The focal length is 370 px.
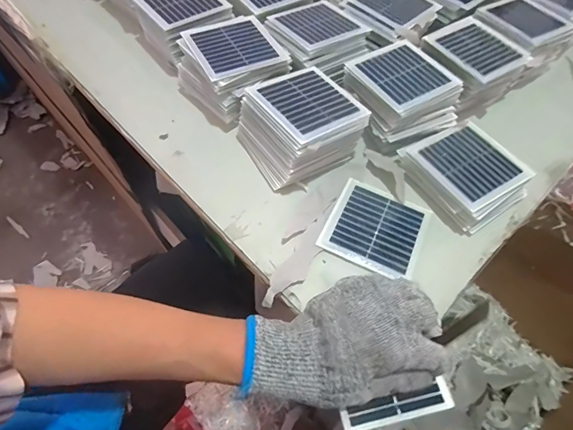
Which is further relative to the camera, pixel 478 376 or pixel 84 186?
pixel 84 186

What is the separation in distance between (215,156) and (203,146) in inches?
0.74

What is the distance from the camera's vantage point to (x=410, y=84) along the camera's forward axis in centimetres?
42.7

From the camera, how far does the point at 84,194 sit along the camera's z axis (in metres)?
1.32

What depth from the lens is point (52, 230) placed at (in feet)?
4.00

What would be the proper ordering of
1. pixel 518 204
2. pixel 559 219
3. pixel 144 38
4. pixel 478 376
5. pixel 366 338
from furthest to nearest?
pixel 478 376 → pixel 559 219 → pixel 144 38 → pixel 518 204 → pixel 366 338

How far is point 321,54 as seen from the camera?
442 mm

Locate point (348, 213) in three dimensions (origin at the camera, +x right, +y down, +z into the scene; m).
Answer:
(0.064, -0.001, 0.386)

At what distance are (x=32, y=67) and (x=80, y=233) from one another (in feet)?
1.71

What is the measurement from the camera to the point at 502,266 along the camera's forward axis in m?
1.07

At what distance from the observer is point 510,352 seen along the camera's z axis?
98.1 cm

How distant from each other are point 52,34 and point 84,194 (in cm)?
87.4

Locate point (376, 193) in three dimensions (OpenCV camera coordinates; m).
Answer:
(0.098, -0.023, 0.405)

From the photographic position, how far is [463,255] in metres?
0.37

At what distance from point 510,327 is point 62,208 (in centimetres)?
145.9

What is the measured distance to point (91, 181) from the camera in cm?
134.0

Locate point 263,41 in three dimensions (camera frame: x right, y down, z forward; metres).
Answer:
(-0.027, -0.202, 0.436)

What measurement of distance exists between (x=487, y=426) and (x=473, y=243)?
2.459 feet

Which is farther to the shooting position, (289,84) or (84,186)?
(84,186)

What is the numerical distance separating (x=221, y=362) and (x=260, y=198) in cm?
18.0

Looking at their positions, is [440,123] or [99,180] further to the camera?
[99,180]

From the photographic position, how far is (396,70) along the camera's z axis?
0.43m

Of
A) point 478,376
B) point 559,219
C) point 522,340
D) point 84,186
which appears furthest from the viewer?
point 84,186
